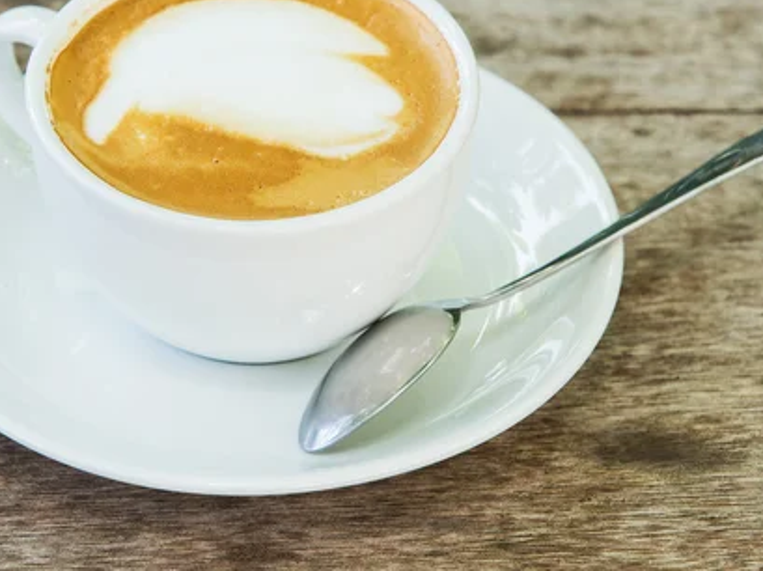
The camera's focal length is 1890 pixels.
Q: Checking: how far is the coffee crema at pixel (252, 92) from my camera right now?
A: 385 millimeters
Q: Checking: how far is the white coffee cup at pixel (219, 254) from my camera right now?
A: 350 millimeters
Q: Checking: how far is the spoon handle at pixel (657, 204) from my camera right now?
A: 391 millimeters
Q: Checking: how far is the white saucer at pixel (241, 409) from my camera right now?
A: 372 millimeters
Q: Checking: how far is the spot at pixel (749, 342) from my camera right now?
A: 400 millimeters
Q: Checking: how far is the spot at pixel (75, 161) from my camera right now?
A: 365 millimeters
